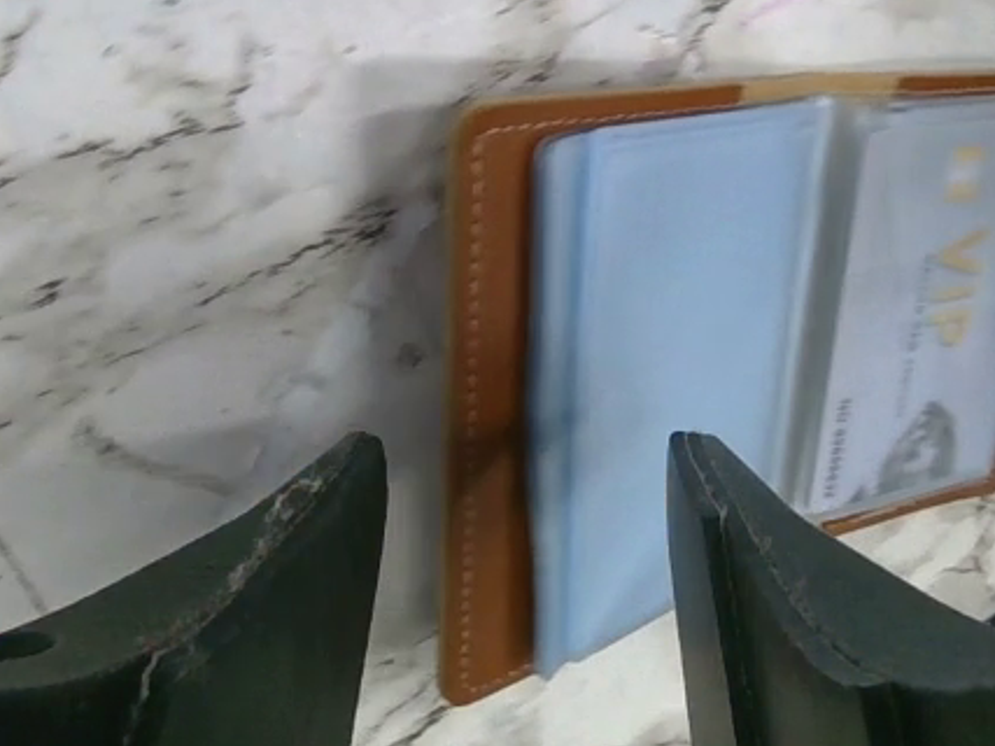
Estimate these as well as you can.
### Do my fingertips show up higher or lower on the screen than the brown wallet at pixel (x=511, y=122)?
Lower

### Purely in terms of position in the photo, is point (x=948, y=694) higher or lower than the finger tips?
Lower

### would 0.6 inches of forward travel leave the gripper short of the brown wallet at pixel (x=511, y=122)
Yes

